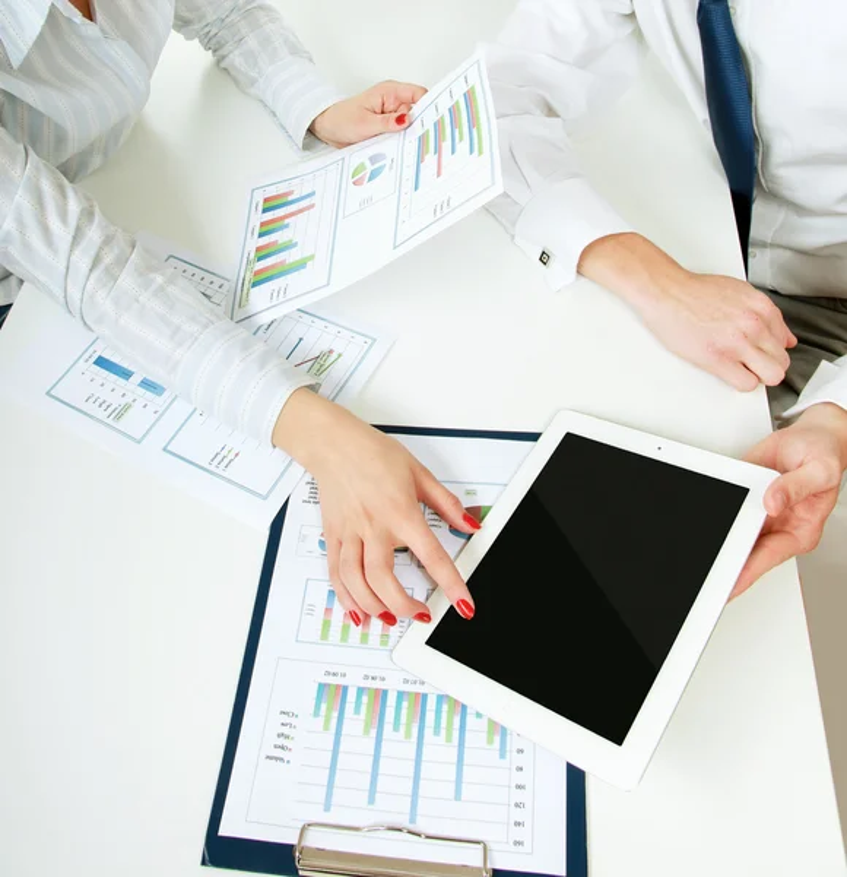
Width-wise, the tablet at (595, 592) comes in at 17 cm.
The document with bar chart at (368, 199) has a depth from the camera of 104 cm.
